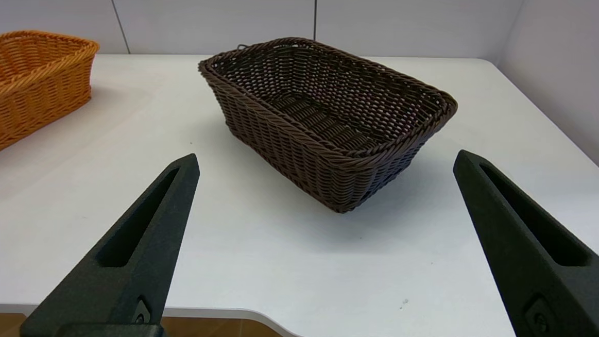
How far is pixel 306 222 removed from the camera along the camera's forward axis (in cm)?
33.1

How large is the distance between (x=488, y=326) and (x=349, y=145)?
0.247 metres

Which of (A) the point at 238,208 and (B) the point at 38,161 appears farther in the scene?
(B) the point at 38,161

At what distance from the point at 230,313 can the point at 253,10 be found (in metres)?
0.570

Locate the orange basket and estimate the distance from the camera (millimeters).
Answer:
[13,87], 407 millimeters

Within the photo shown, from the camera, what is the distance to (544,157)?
42.3 centimetres

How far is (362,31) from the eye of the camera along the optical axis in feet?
2.188

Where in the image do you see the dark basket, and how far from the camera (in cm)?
(325, 118), 47.7 cm

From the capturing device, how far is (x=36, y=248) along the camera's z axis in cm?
30.3

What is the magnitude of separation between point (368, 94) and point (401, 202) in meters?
0.153

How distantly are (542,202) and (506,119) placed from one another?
18.6 cm

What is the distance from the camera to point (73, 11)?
645 millimetres

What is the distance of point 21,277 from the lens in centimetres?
27.8

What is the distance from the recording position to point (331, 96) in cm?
47.8

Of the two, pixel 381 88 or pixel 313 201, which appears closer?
pixel 313 201

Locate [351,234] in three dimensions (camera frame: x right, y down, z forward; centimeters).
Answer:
(5.0, 6.3, 31.9)

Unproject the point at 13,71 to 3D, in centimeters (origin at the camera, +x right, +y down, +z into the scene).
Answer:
(-48.0, -16.3, 55.2)

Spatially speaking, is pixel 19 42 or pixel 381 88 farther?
pixel 19 42

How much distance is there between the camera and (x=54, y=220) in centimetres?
33.1
